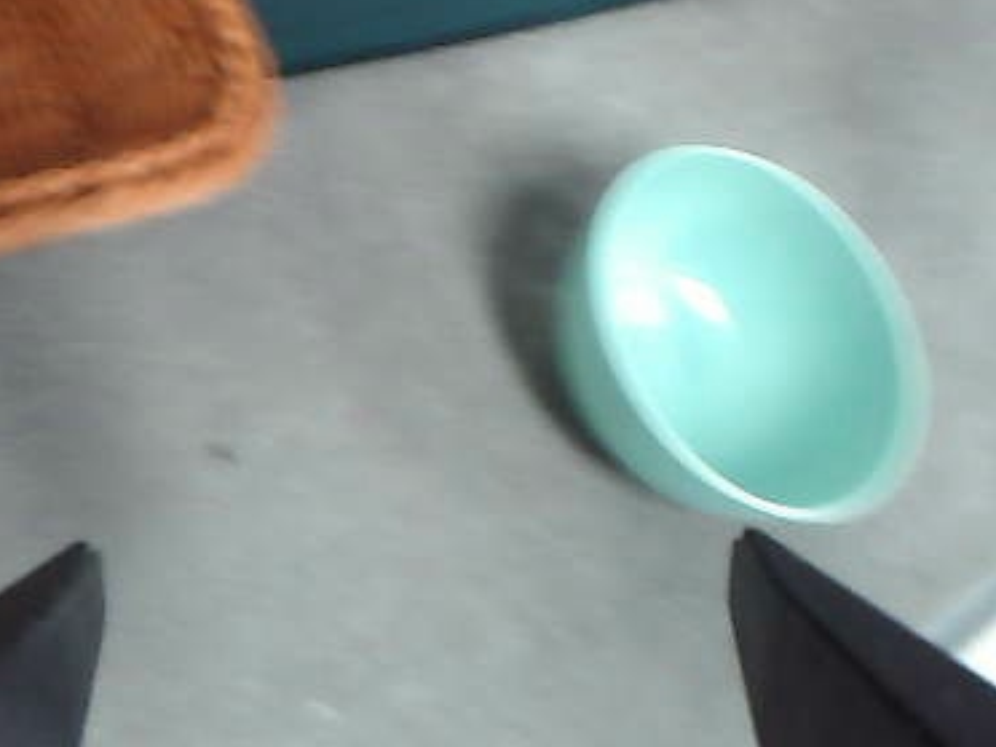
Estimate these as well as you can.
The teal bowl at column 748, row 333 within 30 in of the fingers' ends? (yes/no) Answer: yes
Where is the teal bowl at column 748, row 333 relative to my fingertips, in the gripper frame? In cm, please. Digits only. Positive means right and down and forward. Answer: 11, 10, 29
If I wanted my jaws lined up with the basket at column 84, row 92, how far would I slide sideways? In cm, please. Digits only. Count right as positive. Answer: -10
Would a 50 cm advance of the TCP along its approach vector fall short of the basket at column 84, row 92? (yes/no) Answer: no
